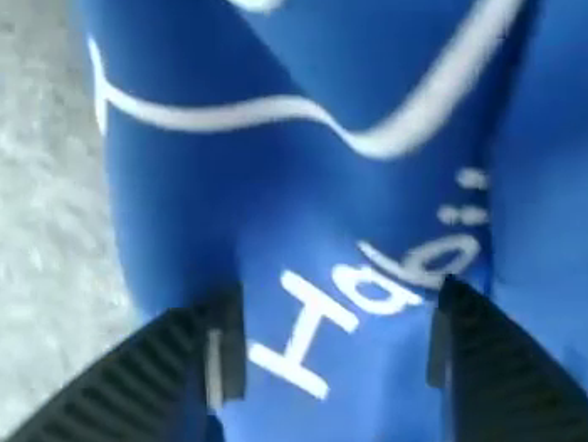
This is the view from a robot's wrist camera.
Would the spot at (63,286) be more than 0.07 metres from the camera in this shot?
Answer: Yes.
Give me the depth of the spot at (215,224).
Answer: About 0.135 metres.
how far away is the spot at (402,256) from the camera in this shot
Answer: About 0.140 metres.
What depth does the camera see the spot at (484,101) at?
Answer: About 0.132 metres.
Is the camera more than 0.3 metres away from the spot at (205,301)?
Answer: No.
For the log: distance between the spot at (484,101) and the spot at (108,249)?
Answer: About 0.075 metres.
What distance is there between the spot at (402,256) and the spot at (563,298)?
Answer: About 0.029 metres.
